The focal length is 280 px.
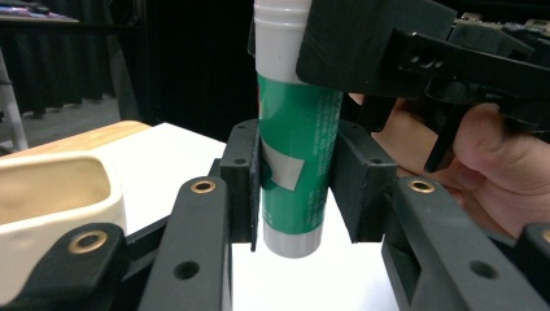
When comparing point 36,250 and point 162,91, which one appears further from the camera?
point 162,91

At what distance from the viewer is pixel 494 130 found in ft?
0.301

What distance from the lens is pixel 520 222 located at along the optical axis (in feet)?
0.426

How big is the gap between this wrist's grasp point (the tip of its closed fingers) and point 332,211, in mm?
291

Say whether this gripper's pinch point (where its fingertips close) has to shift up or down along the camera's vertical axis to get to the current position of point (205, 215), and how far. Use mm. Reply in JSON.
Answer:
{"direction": "down", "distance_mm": 18}

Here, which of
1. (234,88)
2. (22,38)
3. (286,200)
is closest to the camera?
(286,200)

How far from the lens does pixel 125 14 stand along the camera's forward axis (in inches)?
50.05

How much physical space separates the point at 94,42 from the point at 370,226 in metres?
2.710

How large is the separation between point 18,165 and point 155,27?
4.174ft

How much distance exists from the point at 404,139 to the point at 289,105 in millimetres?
81

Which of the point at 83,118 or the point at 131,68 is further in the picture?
the point at 83,118

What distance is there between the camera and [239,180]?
0.255 ft

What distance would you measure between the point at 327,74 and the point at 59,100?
259.6cm

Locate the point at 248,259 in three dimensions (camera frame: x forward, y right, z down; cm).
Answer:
(28.2, -2.7, 10.4)

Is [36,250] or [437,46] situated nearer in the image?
[437,46]

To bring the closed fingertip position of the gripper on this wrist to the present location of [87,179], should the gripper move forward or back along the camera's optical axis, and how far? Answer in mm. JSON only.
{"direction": "forward", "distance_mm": 111}

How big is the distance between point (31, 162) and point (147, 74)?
1.258m

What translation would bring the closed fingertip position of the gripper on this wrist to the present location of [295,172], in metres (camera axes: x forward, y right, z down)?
(-0.013, 0.002, 0.010)

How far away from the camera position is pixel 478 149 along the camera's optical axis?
3.79 inches

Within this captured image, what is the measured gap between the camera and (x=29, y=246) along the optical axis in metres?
0.147

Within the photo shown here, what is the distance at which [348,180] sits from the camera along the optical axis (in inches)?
3.52

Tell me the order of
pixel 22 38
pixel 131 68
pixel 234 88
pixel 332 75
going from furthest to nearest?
pixel 22 38, pixel 131 68, pixel 234 88, pixel 332 75

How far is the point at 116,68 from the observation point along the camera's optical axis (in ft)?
4.414

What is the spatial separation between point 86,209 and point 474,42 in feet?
0.631

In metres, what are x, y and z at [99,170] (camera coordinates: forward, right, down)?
(0.213, -0.134, 0.011)

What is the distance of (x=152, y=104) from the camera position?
1.381 meters

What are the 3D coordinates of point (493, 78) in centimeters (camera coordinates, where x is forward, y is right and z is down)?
(7.5, 5.9, -2.1)
